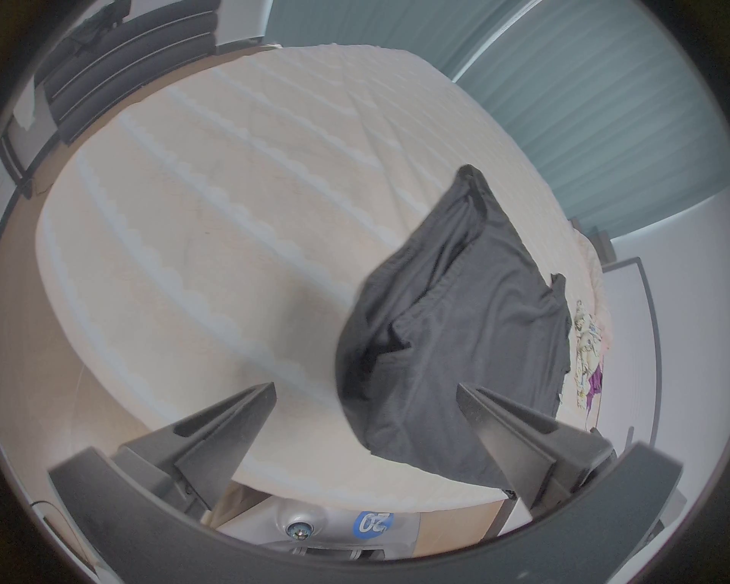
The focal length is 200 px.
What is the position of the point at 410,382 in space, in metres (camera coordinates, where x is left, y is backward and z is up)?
(-0.041, -0.164, -0.081)

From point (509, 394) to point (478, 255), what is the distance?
207 millimetres

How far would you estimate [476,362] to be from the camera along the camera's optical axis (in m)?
0.206

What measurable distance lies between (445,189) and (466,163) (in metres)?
0.155

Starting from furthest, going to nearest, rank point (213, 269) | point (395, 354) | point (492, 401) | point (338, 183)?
point (338, 183)
point (395, 354)
point (213, 269)
point (492, 401)

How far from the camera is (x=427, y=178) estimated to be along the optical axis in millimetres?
256

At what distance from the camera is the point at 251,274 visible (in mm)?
139

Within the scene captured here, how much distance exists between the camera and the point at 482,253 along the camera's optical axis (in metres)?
0.259

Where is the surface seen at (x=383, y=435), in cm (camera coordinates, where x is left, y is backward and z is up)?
(-1.6, -14.3, -12.0)

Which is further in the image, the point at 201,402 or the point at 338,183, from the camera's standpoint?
the point at 338,183

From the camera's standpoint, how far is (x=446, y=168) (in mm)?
290

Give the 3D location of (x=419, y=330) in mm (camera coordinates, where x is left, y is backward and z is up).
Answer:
(-53, -181, -36)

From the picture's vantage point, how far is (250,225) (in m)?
0.147

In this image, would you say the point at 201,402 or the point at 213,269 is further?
the point at 213,269

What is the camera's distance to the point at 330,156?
198 millimetres

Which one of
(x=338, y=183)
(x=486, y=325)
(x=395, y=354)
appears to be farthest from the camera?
(x=486, y=325)

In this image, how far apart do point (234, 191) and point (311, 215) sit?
2.97 inches

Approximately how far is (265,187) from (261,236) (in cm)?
5.3

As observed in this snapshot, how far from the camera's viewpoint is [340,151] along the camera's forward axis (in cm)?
20.4

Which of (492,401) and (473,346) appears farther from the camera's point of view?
(473,346)

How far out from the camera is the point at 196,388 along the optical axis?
4.03 inches

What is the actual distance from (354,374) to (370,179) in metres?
0.205

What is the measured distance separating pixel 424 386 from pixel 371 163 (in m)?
0.256
